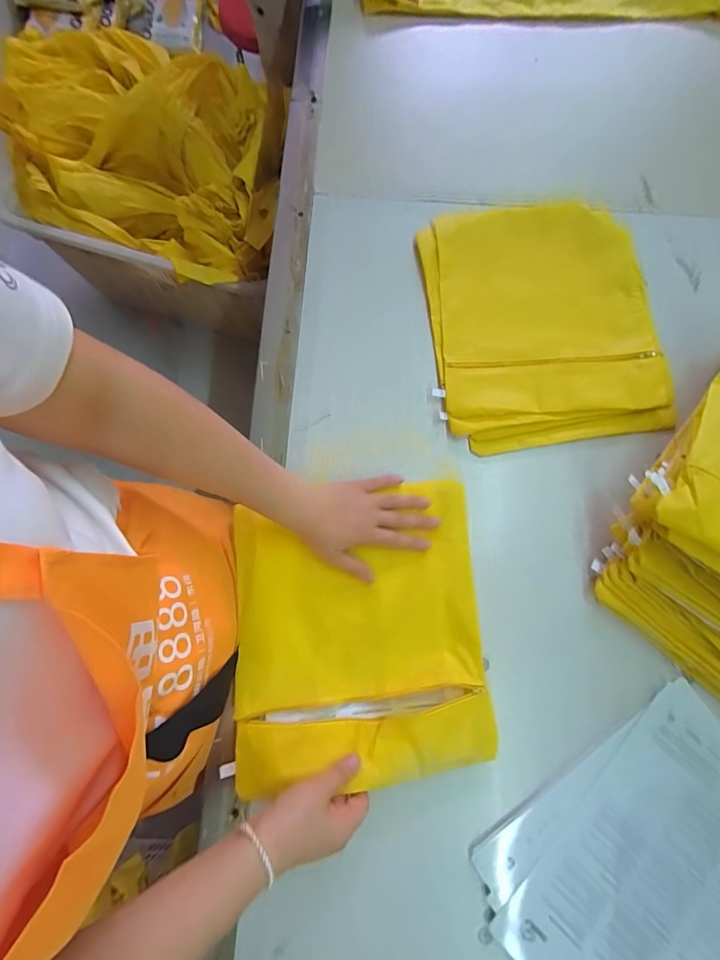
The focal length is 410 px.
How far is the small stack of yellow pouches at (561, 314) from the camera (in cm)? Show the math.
Endpoints: (524, 205), (565, 442)
True size ≈ 31.1 cm
Apparent size = √((565 − 524)² + (442 − 205)²) = 241 px
Distance = focal length × true size ÷ apparent size = 410 × 31.1 ÷ 241 = 52.9 cm
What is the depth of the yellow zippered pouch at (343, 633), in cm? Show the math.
Endpoints: (410, 484), (410, 781)
True size ≈ 31.8 cm
Apparent size = 781 − 484 = 297 px
Distance = focal length × true size ÷ apparent size = 410 × 31.8 ÷ 297 = 43.9 cm
